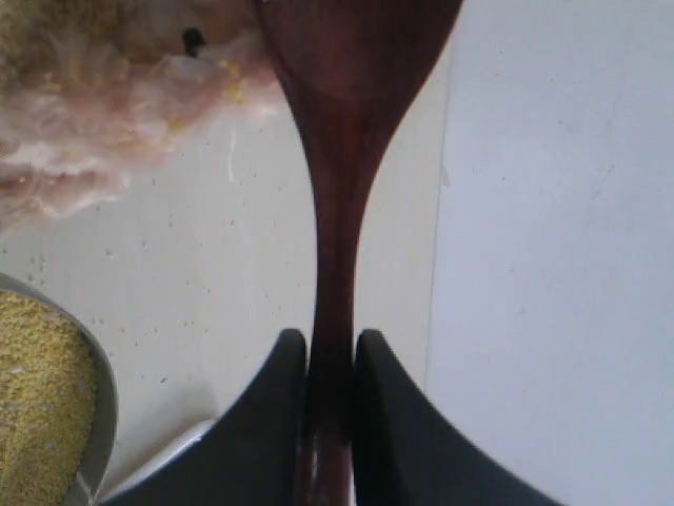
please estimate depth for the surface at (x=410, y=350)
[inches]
24.6in from the camera.
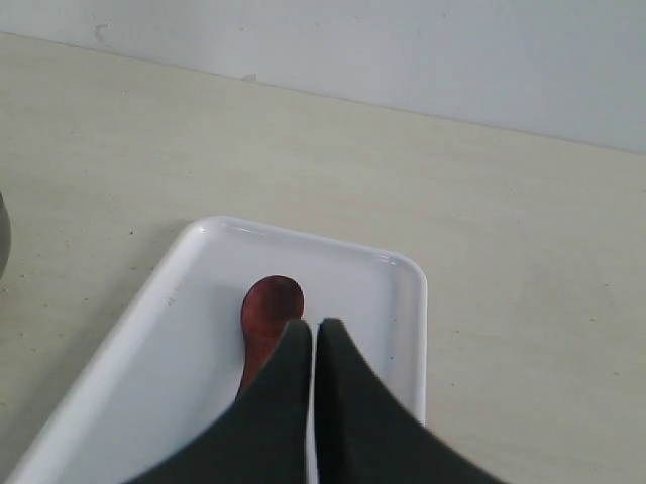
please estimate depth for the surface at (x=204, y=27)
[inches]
26.7in from the camera.
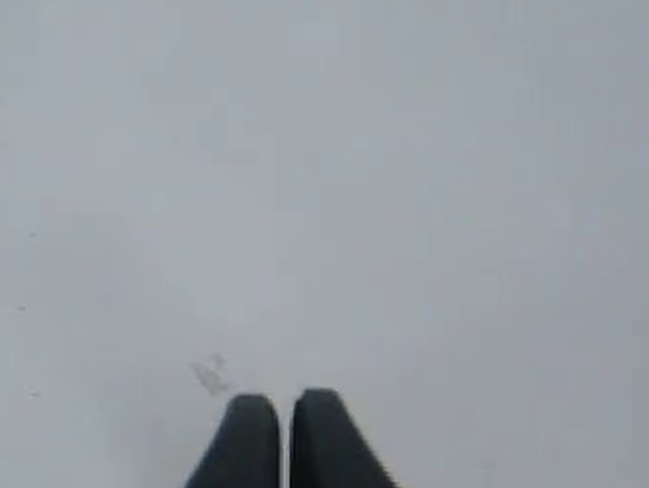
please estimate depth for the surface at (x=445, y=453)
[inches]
29.2in from the camera.
